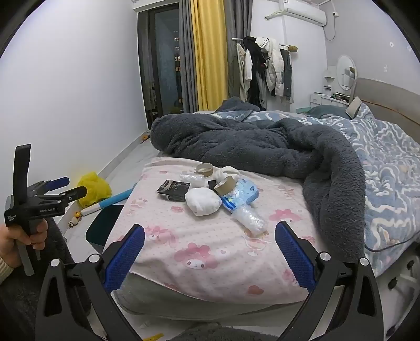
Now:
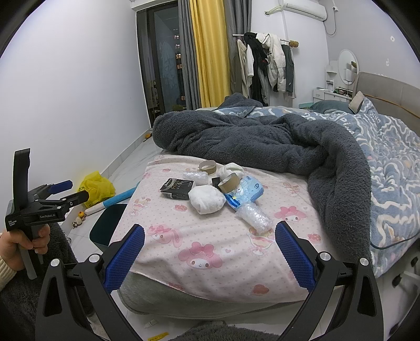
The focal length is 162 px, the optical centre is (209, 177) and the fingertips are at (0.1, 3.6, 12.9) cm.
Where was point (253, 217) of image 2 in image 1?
[248, 219]
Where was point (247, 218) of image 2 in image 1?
[243, 220]
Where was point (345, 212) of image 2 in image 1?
[339, 215]
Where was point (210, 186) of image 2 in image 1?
[206, 188]
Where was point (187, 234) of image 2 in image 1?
[183, 235]
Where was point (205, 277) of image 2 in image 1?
[200, 277]
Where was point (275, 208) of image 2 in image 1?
[270, 211]
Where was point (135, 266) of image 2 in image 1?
[132, 266]
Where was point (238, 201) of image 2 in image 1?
[234, 203]
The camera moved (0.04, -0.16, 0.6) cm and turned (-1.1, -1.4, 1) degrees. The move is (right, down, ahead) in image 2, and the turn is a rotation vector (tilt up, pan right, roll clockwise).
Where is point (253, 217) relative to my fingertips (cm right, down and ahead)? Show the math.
Same point in image 1: (248, 219)
Lens distortion: small
With the camera's turn undone = (248, 219) rotated by (1.1, 1.4, -1) degrees = (253, 215)
Shift in y = 215 - 217 = -2 px, too small to triangulate
Depth by eye ~ 27.3 cm
Right of the camera ~ 7.8 cm
Down from the camera ~ 7.1 cm
From the fingertips = (right, down, depth) - fingertips = (7.8, 7.1, 27.3) - (0.1, 3.6, 12.9) = (7.7, 3.5, 14.4) cm
Would closing now pinch that exact spot? no
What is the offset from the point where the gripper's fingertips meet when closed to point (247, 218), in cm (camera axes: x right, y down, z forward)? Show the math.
Same point in image 1: (243, 220)
Lens distortion: small
With the camera's turn undone = (243, 220) rotated by (1.1, 1.4, -1) degrees = (248, 216)
Shift in y = 216 - 218 = -2 px, too small to triangulate
Depth by eye ~ 27.9 cm
Right of the camera ~ 6.9 cm
Down from the camera ~ 7.4 cm
From the fingertips = (right, down, depth) - fingertips = (6.9, 7.4, 27.9) - (0.1, 3.6, 12.9) = (6.8, 3.8, 15.0) cm
Would closing now pinch that exact spot? no
